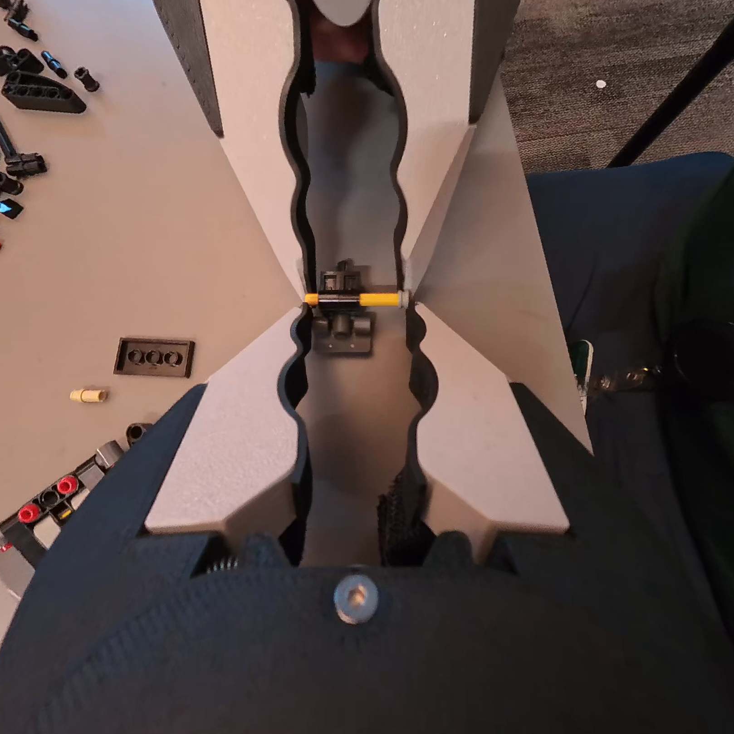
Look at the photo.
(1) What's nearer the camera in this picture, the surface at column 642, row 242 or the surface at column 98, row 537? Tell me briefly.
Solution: The surface at column 98, row 537, it seems.
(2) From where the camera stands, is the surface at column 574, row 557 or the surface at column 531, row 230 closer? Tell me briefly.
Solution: The surface at column 574, row 557 is closest.
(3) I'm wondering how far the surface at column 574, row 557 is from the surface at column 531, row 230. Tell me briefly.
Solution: Approximately 139 millimetres.
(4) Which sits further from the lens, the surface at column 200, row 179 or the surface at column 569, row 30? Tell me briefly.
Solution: The more distant is the surface at column 569, row 30.
